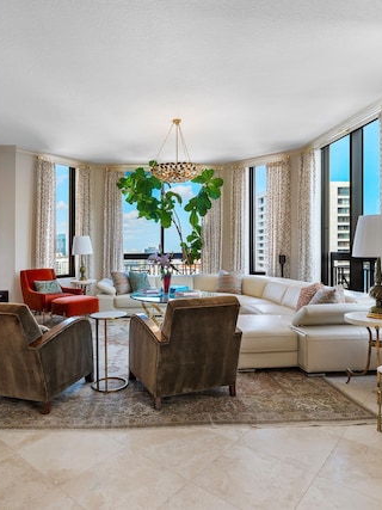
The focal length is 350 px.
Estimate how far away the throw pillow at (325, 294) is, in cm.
379.1
